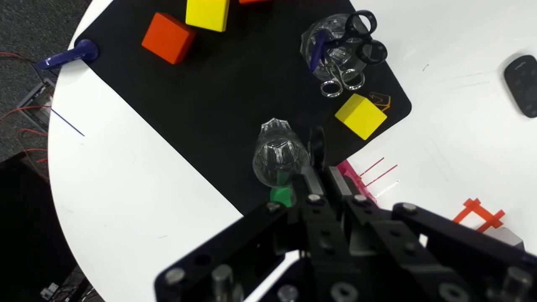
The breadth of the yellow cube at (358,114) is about 64 millimetres.
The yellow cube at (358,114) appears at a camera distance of 442 millimetres.
